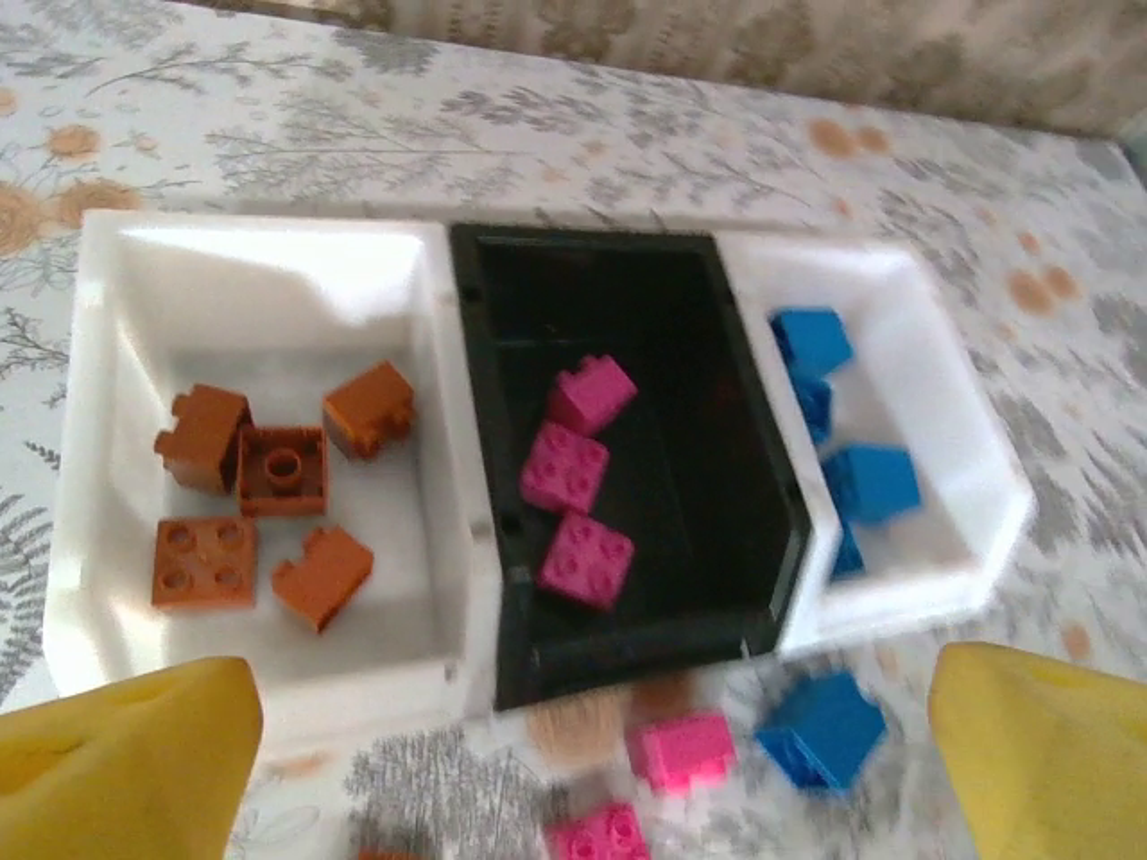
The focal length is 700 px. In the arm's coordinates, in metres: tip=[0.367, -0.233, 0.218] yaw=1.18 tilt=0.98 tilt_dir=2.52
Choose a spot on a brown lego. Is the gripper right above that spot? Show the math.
Brown lego: pixel (201, 448)
Going straight down, the gripper lands at: (423, 761)
Offset right in the image ≈ -0.094 m
Offset up in the image ≈ 0.101 m
Image right, in the arm's axes = (cos(yaw), sin(yaw)) = (cos(1.18), sin(1.18)) = (0.381, 0.925)
Image up, in the arm's axes = (-sin(yaw), cos(yaw)) = (-0.925, 0.381)
Move = offset right × image right + offset up × image up = -0.094 × (0.381, 0.925) + 0.101 × (-0.925, 0.381) = (-0.129, -0.048) m
New position = tip + move = (0.367, -0.233) + (-0.129, -0.048) = (0.238, -0.281) m
Length of the move = √((-0.129)² + (-0.048)²) = 0.138 m
Lined up (within 0.02 m)? 0.138 ≥ 0.02, so no
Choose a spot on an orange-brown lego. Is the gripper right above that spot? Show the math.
Orange-brown lego: pixel (205, 554)
Going straight down, the gripper lands at: (423, 761)
Offset right in the image ≈ -0.086 m
Offset up in the image ≈ 0.065 m
Image right, in the arm's axes = (cos(yaw), sin(yaw)) = (cos(1.18), sin(1.18)) = (0.381, 0.925)
Image up, in the arm's axes = (-sin(yaw), cos(yaw)) = (-0.925, 0.381)
Move = offset right × image right + offset up × image up = -0.086 × (0.381, 0.925) + 0.065 × (-0.925, 0.381) = (-0.093, -0.055) m
New position = tip + move = (0.367, -0.233) + (-0.093, -0.055) = (0.274, -0.288) m
Length of the move = √((-0.093)² + (-0.055)²) = 0.108 m
Lined up (within 0.02 m)? 0.108 ≥ 0.02, so no
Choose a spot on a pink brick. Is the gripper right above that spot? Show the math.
Pink brick: pixel (586, 398)
Going straight down, the gripper lands at: (423, 761)
Offset right in the image ≈ 0.052 m
Offset up in the image ≈ 0.145 m
Image right, in the arm's axes = (cos(yaw), sin(yaw)) = (cos(1.18), sin(1.18)) = (0.381, 0.925)
Image up, in the arm's axes = (-sin(yaw), cos(yaw)) = (-0.925, 0.381)
Move = offset right × image right + offset up × image up = 0.052 × (0.381, 0.925) + 0.145 × (-0.925, 0.381) = (-0.114, 0.103) m
New position = tip + move = (0.367, -0.233) + (-0.114, 0.103) = (0.253, -0.130) m
Length of the move = √((-0.114)² + 0.103²) = 0.154 m
Lined up (within 0.02 m)? 0.154 ≥ 0.02, so no
